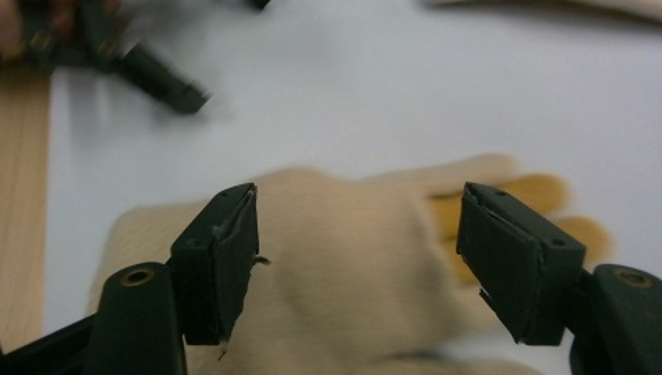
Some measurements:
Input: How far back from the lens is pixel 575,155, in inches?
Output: 6.4 in or so.
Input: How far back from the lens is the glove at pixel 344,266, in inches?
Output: 5.0 in or so.
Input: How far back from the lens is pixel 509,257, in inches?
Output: 3.0 in or so.
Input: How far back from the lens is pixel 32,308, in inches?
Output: 6.3 in or so.
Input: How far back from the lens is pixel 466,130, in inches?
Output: 6.8 in or so.
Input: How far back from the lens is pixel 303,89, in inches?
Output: 7.6 in or so.
